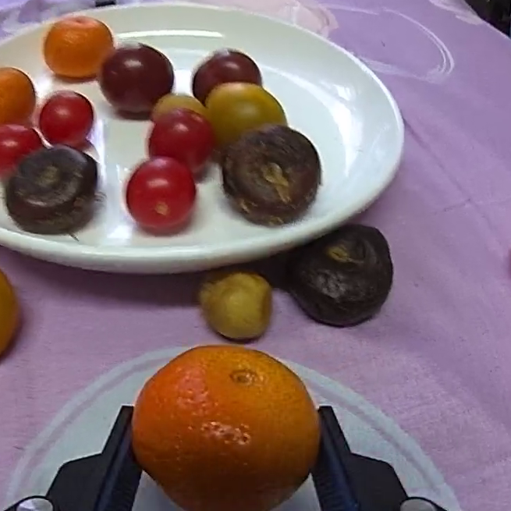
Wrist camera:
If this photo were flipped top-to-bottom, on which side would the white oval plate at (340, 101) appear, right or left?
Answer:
right
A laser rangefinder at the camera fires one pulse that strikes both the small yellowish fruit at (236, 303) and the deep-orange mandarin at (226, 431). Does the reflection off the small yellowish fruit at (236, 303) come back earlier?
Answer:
no
